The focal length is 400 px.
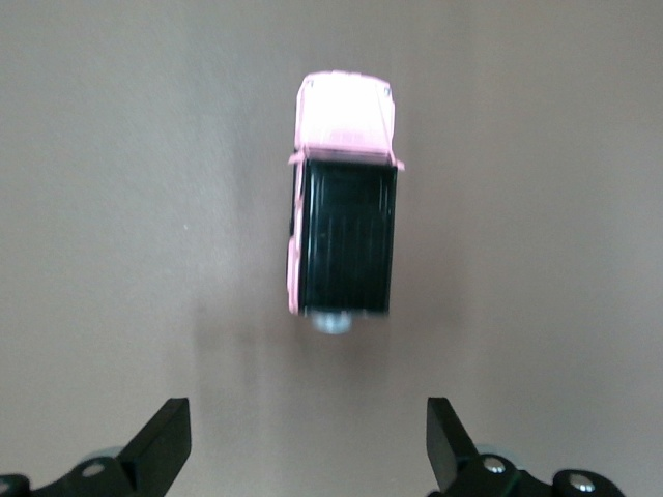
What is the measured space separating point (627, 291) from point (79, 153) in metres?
0.341

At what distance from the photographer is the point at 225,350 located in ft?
0.760

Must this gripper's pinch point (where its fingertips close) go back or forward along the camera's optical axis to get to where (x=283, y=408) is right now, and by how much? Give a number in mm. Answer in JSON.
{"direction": "forward", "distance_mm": 74}

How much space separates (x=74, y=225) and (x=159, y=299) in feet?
0.199

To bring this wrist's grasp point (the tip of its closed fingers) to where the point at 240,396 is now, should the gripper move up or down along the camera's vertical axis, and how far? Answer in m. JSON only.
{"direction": "down", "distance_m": 0.022}

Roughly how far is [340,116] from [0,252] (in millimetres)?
195

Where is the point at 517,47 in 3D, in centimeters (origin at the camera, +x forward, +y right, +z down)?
(23.9, 11.0, -12.4)

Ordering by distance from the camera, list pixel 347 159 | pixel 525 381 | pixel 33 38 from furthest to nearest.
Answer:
pixel 525 381, pixel 33 38, pixel 347 159

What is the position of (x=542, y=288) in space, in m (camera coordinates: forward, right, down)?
(0.252, 0.131, 0.022)

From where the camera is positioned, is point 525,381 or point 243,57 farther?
point 525,381

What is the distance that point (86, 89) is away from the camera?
0.213 meters

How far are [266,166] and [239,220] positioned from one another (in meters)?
0.034

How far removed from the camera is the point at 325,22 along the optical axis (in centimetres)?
22.5

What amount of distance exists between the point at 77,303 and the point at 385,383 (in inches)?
7.20

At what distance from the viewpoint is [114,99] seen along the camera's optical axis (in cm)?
21.5

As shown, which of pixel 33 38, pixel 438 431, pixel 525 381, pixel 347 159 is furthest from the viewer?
pixel 525 381

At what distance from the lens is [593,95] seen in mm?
247

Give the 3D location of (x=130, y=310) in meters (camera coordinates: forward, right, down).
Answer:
(0.224, -0.115, 0.032)

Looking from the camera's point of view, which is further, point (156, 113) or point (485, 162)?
point (485, 162)

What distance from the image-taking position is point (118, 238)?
221 mm

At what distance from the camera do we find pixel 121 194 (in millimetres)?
219

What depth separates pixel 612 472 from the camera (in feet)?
0.875

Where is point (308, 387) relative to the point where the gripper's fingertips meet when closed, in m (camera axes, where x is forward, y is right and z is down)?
(0.075, -0.005, 0.018)

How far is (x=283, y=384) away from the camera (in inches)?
9.33

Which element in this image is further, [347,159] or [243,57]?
[243,57]

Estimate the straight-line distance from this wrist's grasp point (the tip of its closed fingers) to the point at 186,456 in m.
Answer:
0.049

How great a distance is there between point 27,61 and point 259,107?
0.121 meters
